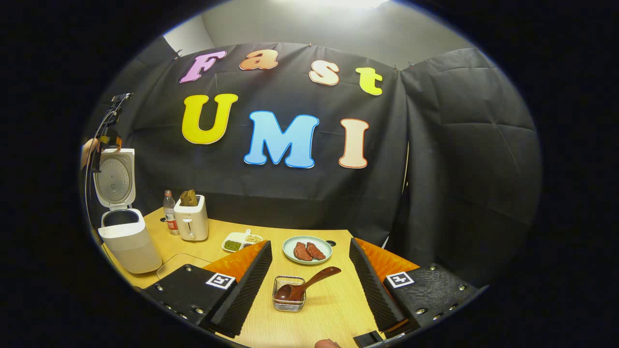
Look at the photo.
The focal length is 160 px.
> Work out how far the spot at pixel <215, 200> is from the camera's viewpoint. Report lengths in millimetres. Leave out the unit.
705
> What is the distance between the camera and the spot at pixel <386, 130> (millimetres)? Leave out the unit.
830
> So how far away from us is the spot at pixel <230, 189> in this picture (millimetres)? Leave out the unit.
719
